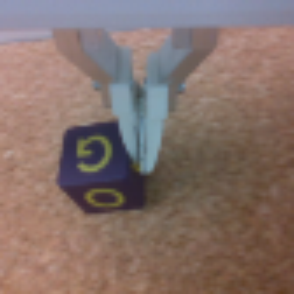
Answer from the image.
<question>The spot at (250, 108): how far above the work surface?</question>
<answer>Around 0.000 metres.</answer>
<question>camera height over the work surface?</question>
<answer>Around 0.181 metres.</answer>
